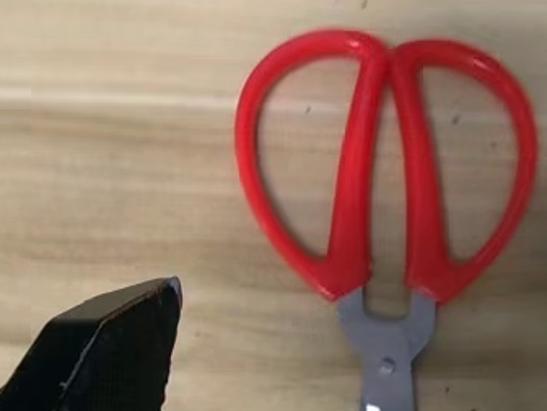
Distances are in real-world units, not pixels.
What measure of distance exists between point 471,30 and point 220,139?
98 mm

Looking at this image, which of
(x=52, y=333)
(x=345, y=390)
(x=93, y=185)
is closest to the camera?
(x=52, y=333)

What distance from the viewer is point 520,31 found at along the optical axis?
226 millimetres

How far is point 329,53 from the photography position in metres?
0.22

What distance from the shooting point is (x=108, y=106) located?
0.702ft

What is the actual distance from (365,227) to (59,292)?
0.297ft

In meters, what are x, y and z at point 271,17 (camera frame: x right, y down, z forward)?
(-0.001, -0.066, 0.229)

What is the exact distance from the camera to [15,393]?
6.7 cm

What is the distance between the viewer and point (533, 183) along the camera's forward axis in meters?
0.19

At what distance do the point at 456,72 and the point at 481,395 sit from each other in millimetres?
110

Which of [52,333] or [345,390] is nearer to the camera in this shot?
[52,333]

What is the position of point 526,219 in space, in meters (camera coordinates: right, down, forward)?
(0.080, 0.004, 0.197)

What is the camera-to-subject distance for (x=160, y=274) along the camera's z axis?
0.19m

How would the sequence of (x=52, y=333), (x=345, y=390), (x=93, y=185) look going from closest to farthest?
1. (x=52, y=333)
2. (x=345, y=390)
3. (x=93, y=185)

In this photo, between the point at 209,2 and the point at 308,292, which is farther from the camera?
the point at 209,2

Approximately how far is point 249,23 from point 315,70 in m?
0.03

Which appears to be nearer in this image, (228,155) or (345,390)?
(345,390)

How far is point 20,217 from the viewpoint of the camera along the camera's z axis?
7.82 inches

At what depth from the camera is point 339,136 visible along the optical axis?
21.0cm

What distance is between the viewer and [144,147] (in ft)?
0.68

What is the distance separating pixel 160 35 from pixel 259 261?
0.09 metres

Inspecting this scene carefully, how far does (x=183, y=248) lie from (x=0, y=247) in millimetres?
53

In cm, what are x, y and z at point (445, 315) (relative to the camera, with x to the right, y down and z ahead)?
(5.1, 3.3, 18.5)
